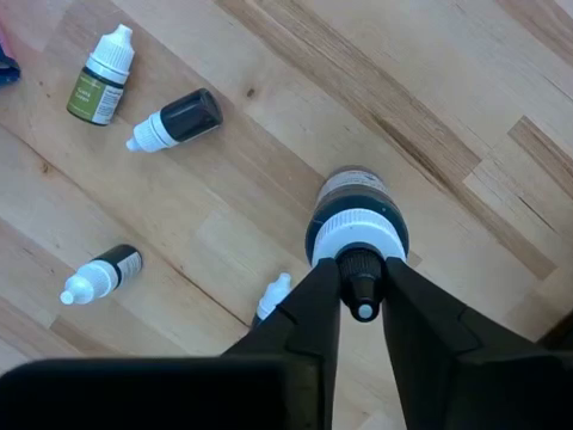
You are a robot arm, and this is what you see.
What is the longest dimension of the white cap located at x=109, y=61 (inches)? A rough figure will do.
1 inch
Can you tell whether the small dropper bottle located at x=188, y=117 is broader than 2 inches?
no
